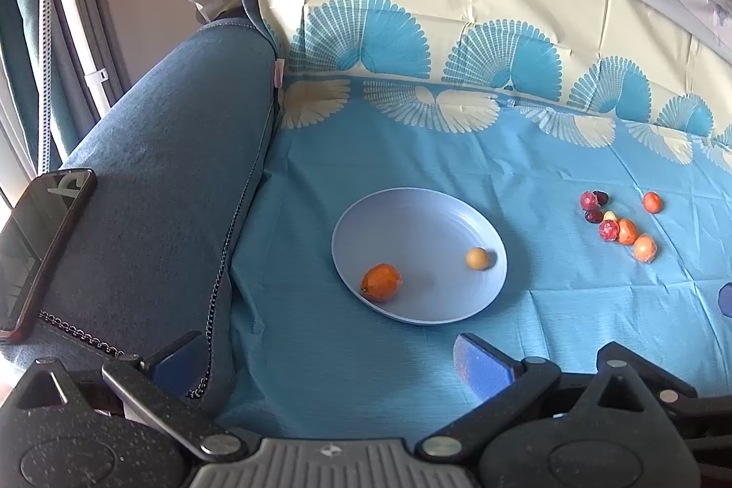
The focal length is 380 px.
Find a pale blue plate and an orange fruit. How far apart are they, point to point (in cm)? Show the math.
Pale blue plate: at (424, 232), depth: about 45.1 cm
Orange fruit: at (382, 280), depth: about 37.4 cm
Gap in the image plane: about 8.0 cm
Depth gap = 45.1 - 37.4 = 7.7 cm
Distance = sqrt(gap in the image plane^2 + depth gap^2) = sqrt(8.0^2 + 7.7^2) = 11.1 cm
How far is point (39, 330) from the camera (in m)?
0.183
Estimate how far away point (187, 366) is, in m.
0.116
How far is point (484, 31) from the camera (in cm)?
60.0
